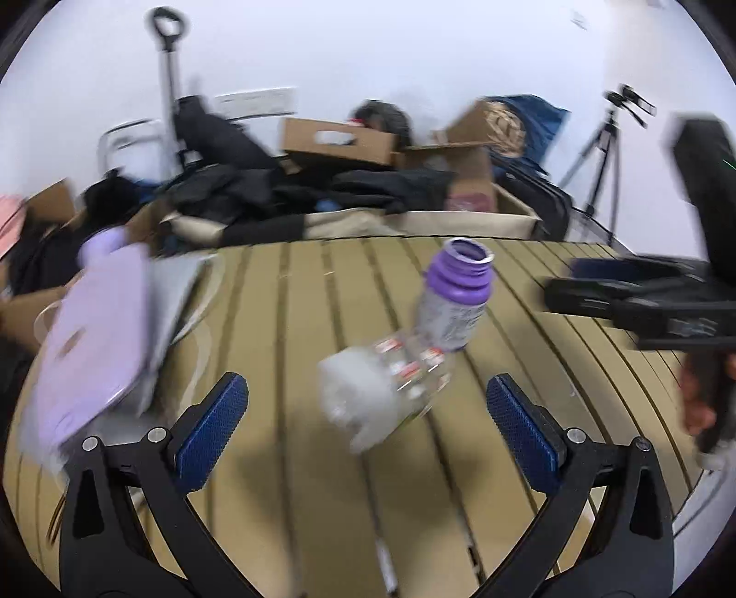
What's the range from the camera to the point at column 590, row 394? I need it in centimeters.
about 22.2 centimeters
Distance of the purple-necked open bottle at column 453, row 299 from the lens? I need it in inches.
about 8.9 inches
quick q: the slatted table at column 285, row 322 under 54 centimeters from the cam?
yes
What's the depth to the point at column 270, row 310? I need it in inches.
about 11.9 inches
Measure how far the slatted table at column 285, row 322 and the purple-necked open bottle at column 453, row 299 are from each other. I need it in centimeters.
about 17.0 centimeters
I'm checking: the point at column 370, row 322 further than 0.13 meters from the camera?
yes
